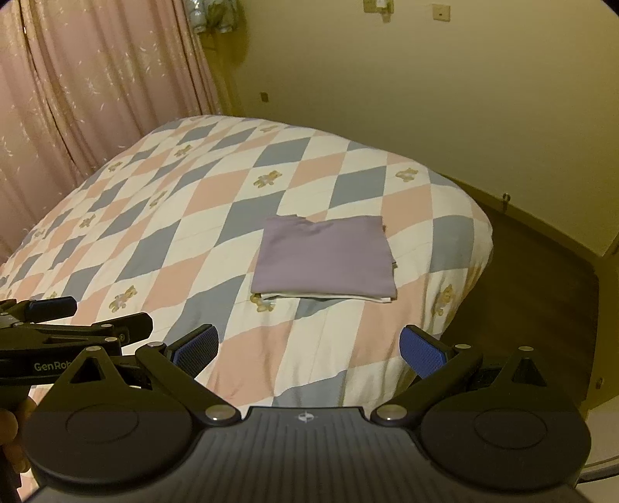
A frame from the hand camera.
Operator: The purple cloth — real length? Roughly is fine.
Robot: 0.26 metres.
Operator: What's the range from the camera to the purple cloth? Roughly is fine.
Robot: 0.55 metres.
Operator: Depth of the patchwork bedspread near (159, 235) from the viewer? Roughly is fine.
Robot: 0.68 metres.
